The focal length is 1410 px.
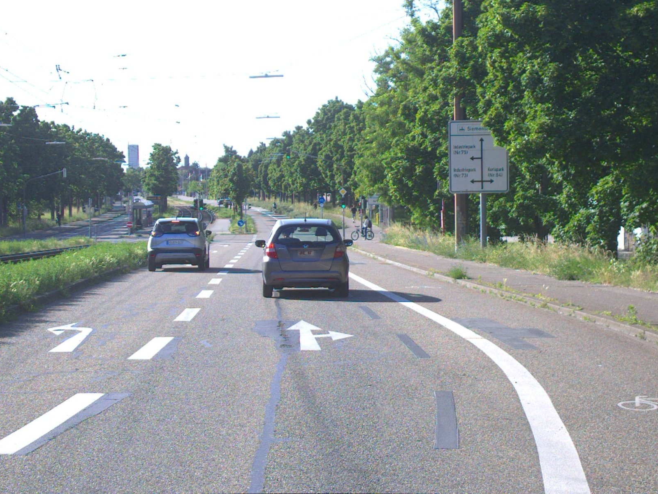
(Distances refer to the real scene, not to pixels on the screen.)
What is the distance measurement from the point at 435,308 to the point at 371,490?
1466 centimetres

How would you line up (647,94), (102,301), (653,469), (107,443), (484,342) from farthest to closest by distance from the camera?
(647,94) → (102,301) → (484,342) → (107,443) → (653,469)

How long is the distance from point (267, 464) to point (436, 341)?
8295mm

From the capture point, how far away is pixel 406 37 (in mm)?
72687

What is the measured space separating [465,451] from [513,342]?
7.60 m

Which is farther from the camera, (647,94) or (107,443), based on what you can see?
(647,94)

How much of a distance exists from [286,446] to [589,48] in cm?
2168

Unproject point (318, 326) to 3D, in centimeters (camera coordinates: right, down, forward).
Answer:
(-15, 108, 1938)

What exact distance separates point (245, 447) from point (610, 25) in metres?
22.2

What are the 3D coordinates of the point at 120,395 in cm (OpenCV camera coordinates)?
(-179, 127, 1211)

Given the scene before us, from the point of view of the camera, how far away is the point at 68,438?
32.8 feet

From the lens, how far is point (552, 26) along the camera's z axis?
29.9 metres

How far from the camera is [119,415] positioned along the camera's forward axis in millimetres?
11029

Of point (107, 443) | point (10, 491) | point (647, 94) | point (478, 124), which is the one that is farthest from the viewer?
point (478, 124)

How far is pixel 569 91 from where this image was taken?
3077 centimetres

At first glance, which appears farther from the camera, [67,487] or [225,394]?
[225,394]

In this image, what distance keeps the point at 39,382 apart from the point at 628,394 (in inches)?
212

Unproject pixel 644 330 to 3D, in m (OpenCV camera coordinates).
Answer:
(4.05, 1.06, 18.17)

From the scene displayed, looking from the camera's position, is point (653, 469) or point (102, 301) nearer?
point (653, 469)

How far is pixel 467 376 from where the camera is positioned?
43.8 ft

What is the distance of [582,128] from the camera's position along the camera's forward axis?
99.4ft

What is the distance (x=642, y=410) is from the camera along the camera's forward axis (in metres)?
11.3

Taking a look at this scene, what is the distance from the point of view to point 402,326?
19.1 m
